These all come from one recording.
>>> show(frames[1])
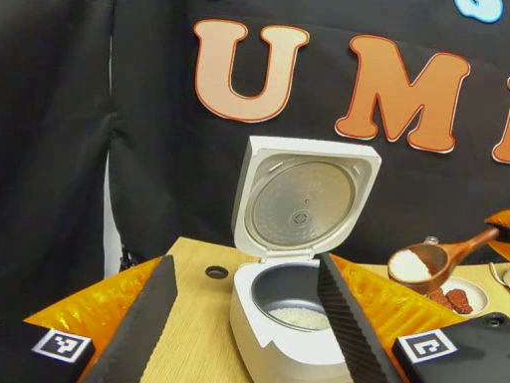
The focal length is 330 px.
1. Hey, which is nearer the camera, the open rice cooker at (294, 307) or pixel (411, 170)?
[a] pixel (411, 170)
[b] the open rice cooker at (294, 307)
b
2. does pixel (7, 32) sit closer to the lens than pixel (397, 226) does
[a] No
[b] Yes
b
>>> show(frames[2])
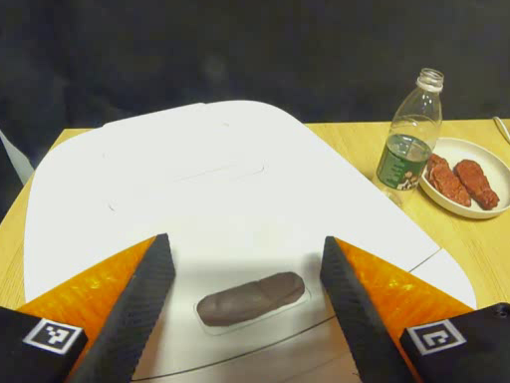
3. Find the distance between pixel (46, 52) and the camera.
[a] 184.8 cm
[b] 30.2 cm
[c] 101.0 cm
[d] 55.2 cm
d
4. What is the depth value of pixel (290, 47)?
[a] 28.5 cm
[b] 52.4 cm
b
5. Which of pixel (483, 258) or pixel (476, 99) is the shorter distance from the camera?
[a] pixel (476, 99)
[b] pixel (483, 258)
b
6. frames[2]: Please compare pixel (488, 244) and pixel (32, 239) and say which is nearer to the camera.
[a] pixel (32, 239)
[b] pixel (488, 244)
a
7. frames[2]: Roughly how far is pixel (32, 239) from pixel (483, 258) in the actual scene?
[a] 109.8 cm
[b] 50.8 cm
b
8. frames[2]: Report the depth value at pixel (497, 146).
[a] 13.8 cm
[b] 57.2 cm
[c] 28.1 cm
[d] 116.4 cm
b
